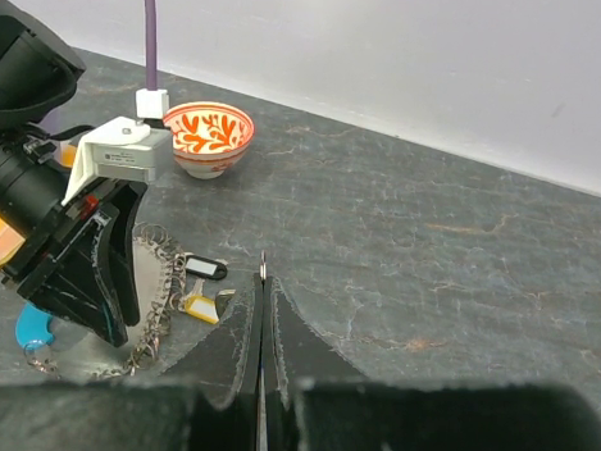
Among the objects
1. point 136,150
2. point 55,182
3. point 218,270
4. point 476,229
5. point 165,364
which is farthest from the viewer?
point 476,229

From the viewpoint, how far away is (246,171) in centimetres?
61.9

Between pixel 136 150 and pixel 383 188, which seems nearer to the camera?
pixel 136 150

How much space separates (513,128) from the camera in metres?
0.682

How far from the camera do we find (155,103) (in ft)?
1.073

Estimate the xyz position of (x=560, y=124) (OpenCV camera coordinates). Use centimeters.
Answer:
(33.4, -13.0, 65.9)

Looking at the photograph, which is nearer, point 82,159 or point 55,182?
point 82,159

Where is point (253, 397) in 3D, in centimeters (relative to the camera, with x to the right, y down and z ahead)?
(-0.6, 2.3, 6.8)

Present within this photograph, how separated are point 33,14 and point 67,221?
0.720 meters

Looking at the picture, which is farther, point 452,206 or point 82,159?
point 452,206

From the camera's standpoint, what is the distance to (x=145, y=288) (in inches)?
18.37

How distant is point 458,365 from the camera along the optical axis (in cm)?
44.7

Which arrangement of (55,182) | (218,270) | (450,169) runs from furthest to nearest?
1. (450,169)
2. (218,270)
3. (55,182)

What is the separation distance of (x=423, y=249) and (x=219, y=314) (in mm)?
236

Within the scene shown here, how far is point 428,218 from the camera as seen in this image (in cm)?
59.0

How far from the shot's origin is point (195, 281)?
482 millimetres

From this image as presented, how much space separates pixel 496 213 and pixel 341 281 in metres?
0.233

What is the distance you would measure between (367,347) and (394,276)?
95 millimetres

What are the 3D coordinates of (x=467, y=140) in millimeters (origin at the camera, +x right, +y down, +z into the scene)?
(233, -119, 713)

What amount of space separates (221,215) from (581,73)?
1.518 feet

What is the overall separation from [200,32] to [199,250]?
40.7cm

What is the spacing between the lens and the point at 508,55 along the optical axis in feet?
2.066

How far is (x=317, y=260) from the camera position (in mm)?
520
